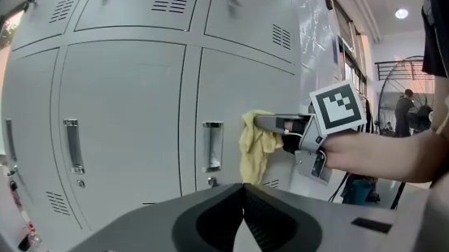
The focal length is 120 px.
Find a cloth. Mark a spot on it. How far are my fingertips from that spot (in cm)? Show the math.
Where the fingertips would meet: pixel (248, 181), depth ≈ 11.0 cm
Cloth: pixel (254, 145), depth ≈ 26.3 cm
Ahead = object depth - fingertip depth = 26.3 - 11.0 = 15.3 cm
Right of the fingertips ≈ 2.3 cm
Down from the fingertips ≈ -0.9 cm
Total distance = √(ahead² + right² + down²) = √(15.3² + 2.3² + (-0.9)²) = 15.5 cm
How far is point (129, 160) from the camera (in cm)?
17.5
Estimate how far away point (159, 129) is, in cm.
19.7
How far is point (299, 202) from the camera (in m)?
0.069
